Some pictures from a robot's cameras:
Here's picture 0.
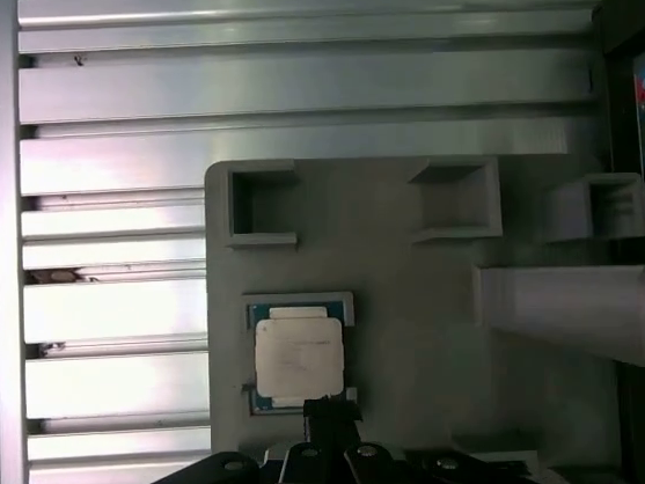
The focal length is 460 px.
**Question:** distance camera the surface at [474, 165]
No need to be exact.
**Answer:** approximately 21 cm

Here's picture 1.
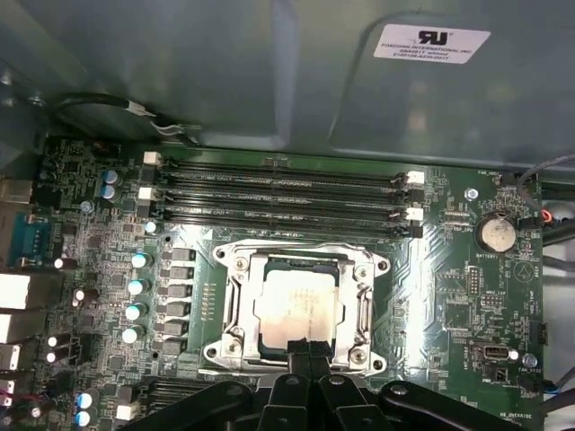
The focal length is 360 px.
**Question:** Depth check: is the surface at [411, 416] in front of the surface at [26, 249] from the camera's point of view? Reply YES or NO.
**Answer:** YES

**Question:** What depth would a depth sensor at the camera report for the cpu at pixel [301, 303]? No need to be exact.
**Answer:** approximately 20 cm

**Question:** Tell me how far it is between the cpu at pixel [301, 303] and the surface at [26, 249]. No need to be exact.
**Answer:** approximately 16 cm

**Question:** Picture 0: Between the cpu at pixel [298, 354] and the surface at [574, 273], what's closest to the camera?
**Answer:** the surface at [574, 273]

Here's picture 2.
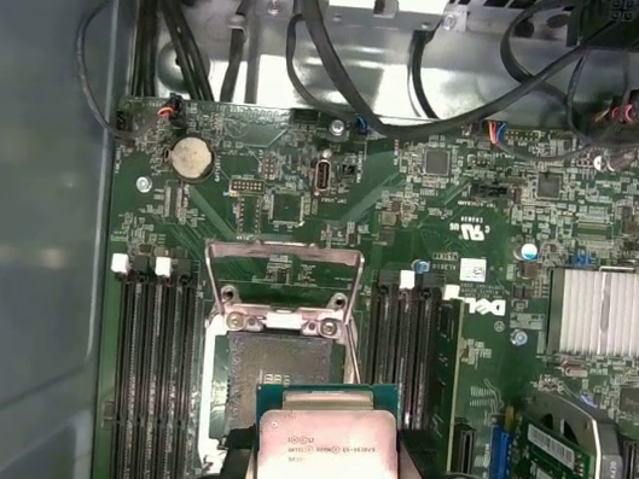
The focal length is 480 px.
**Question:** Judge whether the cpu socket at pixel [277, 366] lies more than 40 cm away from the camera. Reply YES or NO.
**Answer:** NO

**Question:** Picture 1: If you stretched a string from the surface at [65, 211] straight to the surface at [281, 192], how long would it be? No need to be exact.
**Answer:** approximately 13 cm

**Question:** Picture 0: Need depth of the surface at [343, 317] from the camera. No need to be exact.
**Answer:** approximately 23 cm

